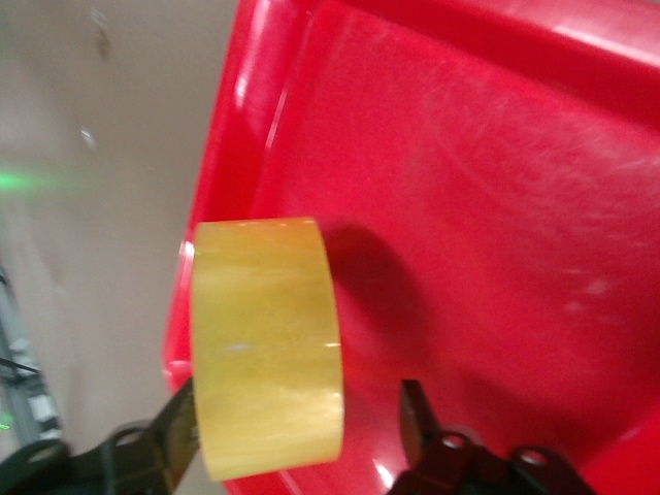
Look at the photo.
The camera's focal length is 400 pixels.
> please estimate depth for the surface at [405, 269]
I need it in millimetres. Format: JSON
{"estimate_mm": 190}
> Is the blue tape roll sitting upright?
The tape roll is yellow, not blue.
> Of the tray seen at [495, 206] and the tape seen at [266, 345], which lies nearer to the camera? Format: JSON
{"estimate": "tape"}
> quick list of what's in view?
Red tray, roll of yellow tape, black gripper fingers
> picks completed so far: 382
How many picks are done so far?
382 picks
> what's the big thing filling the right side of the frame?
It's a red plastic tray.
